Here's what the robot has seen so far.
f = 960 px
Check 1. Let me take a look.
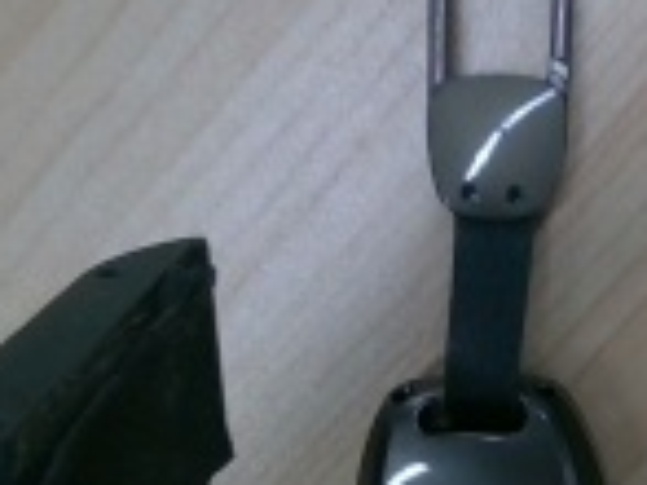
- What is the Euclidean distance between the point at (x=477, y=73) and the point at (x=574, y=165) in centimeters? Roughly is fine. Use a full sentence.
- The straight-line distance between the point at (x=477, y=73) and the point at (x=574, y=165) is 2 cm.
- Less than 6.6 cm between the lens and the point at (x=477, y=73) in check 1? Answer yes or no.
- No.
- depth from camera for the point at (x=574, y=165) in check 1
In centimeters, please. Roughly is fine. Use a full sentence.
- The point at (x=574, y=165) in check 1 sits 14 cm from the camera.
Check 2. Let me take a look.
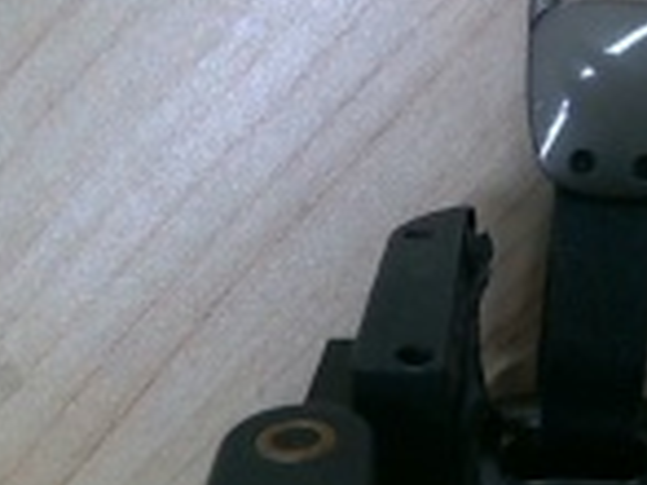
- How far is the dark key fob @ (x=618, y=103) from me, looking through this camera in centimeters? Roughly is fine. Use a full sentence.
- The dark key fob @ (x=618, y=103) is at a depth of 8 cm.
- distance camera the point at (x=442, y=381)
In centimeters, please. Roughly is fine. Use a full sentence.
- From where the picture was taken, the point at (x=442, y=381) is about 7 cm away.
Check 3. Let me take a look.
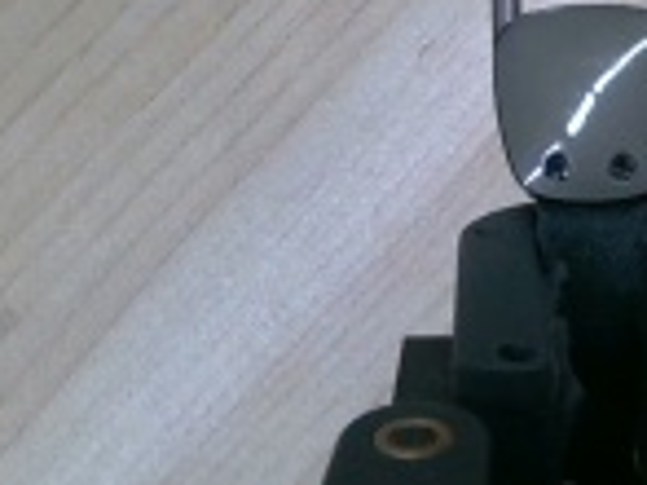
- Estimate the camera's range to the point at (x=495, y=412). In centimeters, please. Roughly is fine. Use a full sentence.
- From where the picture was taken, the point at (x=495, y=412) is about 8 cm away.
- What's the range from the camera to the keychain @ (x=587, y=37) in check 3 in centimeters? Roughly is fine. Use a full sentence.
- Measured from the camera, the keychain @ (x=587, y=37) in check 3 is 9 cm away.
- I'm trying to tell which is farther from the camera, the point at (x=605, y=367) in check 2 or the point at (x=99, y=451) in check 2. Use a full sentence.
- Checking the point at (x=605, y=367) in check 2 against the point at (x=99, y=451) in check 2, the farther from the camera turns out to be the point at (x=99, y=451) in check 2.
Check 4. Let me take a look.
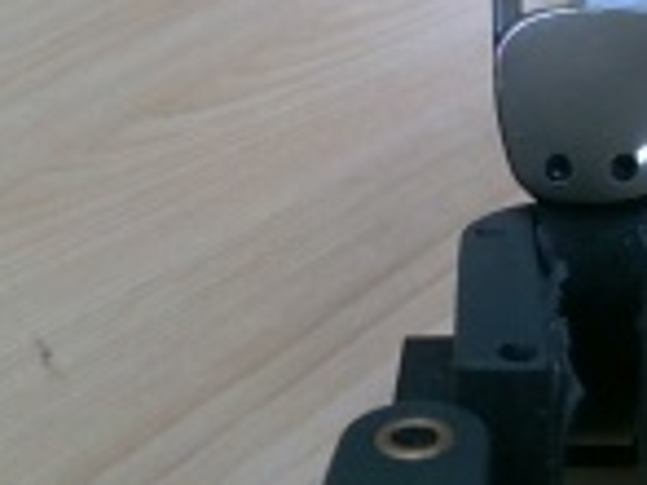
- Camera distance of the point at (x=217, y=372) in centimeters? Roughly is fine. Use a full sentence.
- The point at (x=217, y=372) lies at roughly 26 cm from the camera.
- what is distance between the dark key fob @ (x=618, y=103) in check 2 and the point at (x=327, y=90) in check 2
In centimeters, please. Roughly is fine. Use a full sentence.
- From the dark key fob @ (x=618, y=103) in check 2 to the point at (x=327, y=90) in check 2 it is 4 cm.
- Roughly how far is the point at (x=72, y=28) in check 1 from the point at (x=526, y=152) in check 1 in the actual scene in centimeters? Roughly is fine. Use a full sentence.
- Taking depth into account, the point at (x=72, y=28) in check 1 and the point at (x=526, y=152) in check 1 are 8 cm apart.
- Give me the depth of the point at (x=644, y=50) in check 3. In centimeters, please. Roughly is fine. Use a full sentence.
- Along the camera's viewing axis, the point at (x=644, y=50) in check 3 is 9 cm out.
